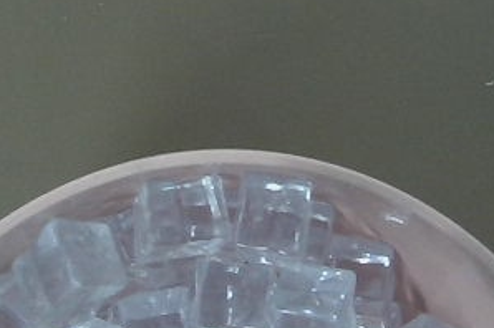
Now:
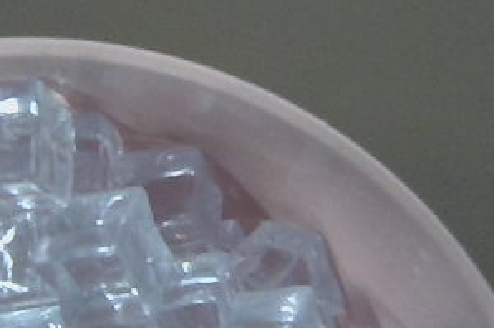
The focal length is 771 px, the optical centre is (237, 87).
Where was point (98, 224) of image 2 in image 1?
[312, 291]
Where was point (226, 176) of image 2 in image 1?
[404, 272]
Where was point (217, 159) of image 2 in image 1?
[403, 259]
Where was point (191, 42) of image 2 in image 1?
[387, 145]
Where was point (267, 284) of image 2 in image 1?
out of view
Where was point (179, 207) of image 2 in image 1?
[368, 289]
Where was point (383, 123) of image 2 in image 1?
out of view
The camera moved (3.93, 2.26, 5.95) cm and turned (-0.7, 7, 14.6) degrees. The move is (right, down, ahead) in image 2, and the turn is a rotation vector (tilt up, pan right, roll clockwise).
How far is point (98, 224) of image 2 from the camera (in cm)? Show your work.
Match in image 1: (312, 291)
Lens distortion: small
Corrected for the turn = (312, 291) rotated by (0.7, -7, -14.6) degrees = (266, 266)
Disparity in x = 266 - 98 = 168 px
Pixels from centre = 266 - 237 = 29 px
Depth = (focal length · move right - pixels from centre · move ahead) / disparity = (771 · 3.93 - 29 · 5.95) / 168 = (3030.03 - 172.55) / 168 = 2857.48 / 168 = 17.0 cm
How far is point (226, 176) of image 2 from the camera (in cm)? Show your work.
Match in image 1: (404, 272)
Lens distortion: small
Corrected for the turn = (404, 272) rotated by (0.7, -7, -14.6) degrees = (347, 223)
Disparity in x = 347 - 226 = 121 px
Pixels from centre = 347 - 237 = 110 px
Depth = (focal length · move right - pixels from centre · move ahead) / disparity = (771 · 3.93 - 110 · 5.95) / 121 = (3030.03 - 654.5) / 121 = 2375.53 / 121 = 19.6 cm
